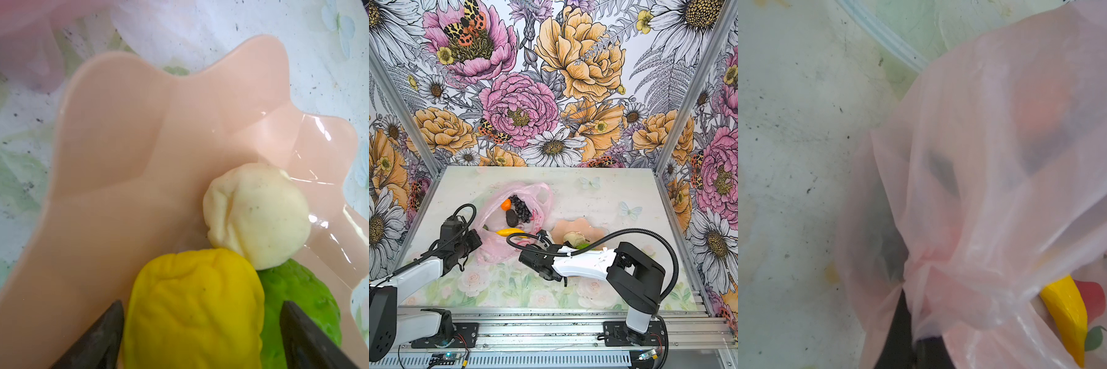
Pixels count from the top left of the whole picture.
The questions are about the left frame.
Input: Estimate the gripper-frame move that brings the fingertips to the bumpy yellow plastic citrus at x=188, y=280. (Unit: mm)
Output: I'd say 5 mm to the left, 21 mm up and 1 mm back.
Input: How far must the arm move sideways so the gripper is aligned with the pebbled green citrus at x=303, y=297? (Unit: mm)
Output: Best guess: 59 mm to the right.
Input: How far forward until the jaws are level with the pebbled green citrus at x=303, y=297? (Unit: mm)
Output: I'd say 19 mm.
